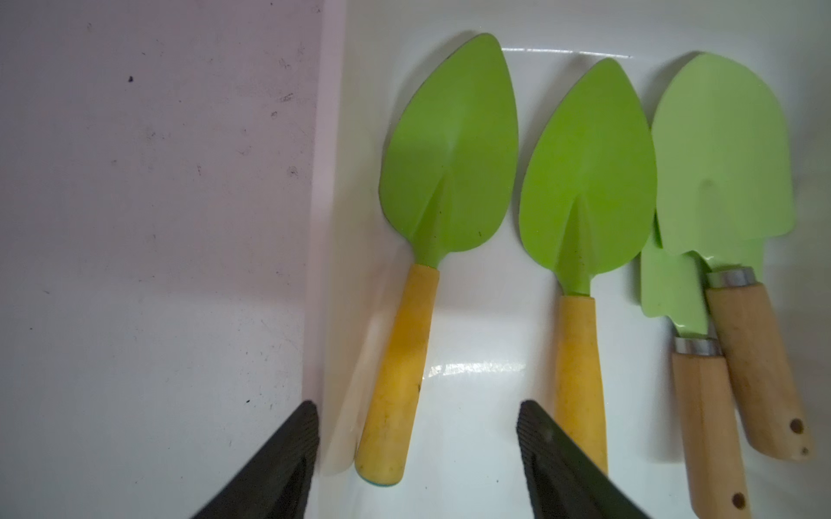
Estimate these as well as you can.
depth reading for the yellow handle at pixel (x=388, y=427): 5 inches
